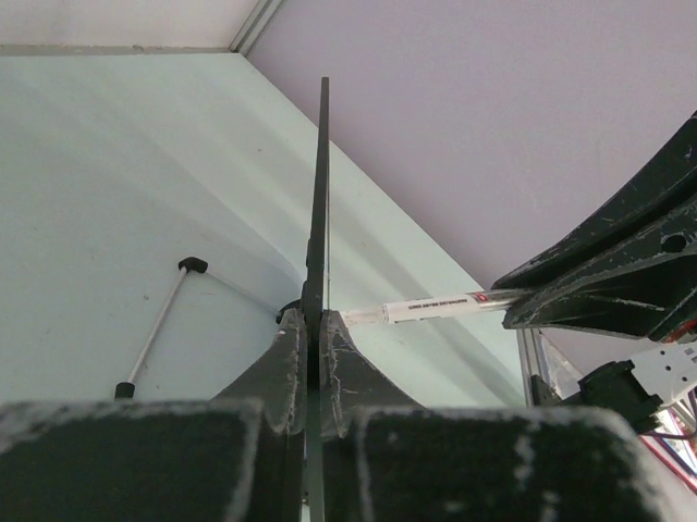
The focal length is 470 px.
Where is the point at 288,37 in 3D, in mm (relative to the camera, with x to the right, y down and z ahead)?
(-109, -399, 829)

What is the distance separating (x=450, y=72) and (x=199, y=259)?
1.916 ft

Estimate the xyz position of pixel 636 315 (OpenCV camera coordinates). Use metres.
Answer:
(0.147, 0.028, 0.247)

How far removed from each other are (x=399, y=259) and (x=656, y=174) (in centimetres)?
50.1

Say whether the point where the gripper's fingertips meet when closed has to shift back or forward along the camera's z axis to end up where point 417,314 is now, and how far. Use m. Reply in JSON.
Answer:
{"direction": "forward", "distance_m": 0.074}

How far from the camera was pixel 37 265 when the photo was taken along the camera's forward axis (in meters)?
0.29

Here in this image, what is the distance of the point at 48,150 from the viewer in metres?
0.36

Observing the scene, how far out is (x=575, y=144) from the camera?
0.80 metres

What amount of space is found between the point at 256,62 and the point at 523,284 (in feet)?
2.52

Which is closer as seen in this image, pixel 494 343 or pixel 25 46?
pixel 25 46

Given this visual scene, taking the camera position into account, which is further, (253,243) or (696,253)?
(253,243)

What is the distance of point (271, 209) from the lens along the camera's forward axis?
549mm

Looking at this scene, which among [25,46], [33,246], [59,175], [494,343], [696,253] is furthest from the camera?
[494,343]

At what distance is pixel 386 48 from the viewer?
80.1cm

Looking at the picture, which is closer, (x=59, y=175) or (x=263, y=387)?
(x=263, y=387)

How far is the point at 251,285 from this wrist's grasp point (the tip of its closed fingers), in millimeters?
294

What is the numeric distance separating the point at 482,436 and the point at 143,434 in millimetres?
24

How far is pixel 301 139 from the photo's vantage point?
762mm

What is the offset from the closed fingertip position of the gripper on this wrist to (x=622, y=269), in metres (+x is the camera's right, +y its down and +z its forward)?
(0.136, -0.015, 0.073)

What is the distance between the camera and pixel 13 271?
11.02 inches

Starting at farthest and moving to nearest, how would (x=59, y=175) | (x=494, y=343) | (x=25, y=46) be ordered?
(x=494, y=343) → (x=25, y=46) → (x=59, y=175)

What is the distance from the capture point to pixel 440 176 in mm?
868

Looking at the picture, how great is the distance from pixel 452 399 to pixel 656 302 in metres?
0.35

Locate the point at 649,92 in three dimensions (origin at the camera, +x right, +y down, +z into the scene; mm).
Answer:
(465, -261, 746)

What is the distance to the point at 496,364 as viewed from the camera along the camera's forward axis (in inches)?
27.81

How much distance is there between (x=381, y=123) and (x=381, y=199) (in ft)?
0.46

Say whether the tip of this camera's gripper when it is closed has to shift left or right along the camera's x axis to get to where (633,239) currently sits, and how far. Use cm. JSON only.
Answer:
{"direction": "right", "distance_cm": 14.1}
